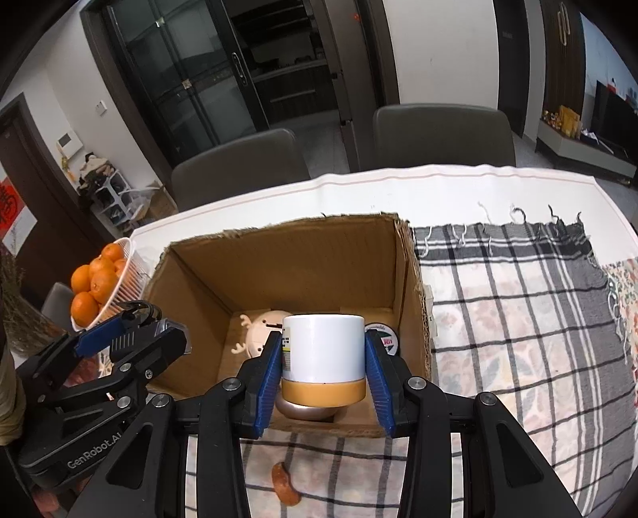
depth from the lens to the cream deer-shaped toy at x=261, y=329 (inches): 10.2
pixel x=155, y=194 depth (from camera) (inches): 52.2
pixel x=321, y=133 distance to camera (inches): 91.9
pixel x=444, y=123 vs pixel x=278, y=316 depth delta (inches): 6.2
